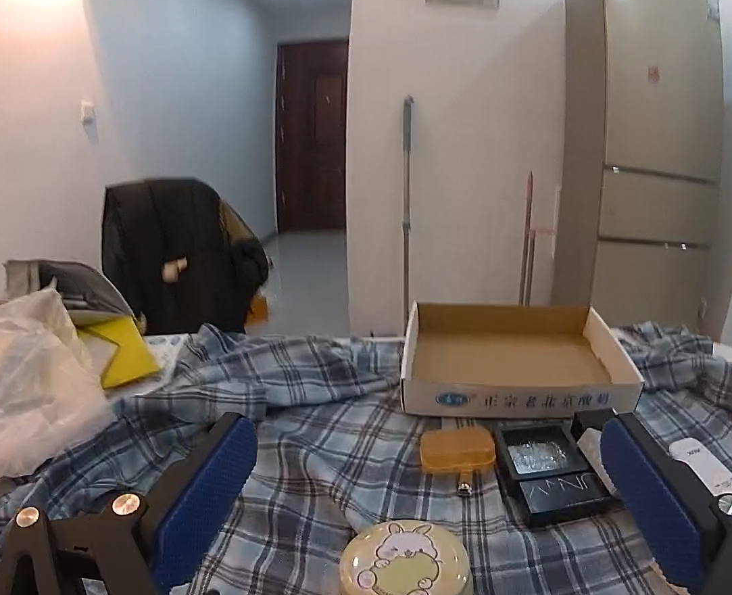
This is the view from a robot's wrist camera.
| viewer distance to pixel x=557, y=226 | 1.684 m |
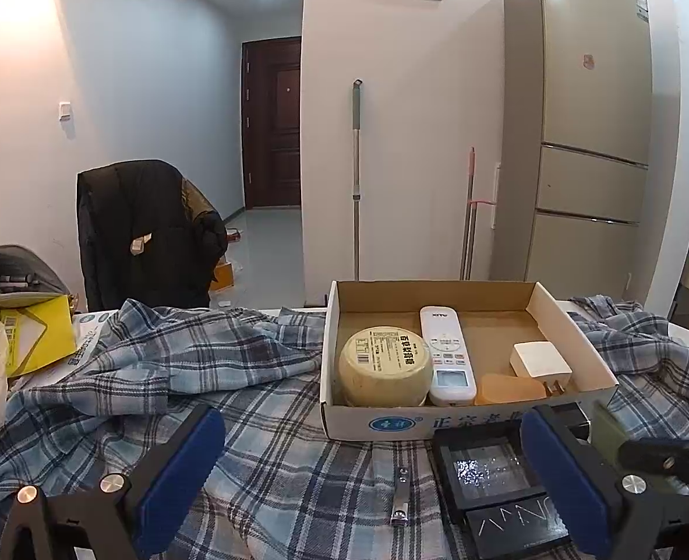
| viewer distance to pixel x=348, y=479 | 0.209 m |
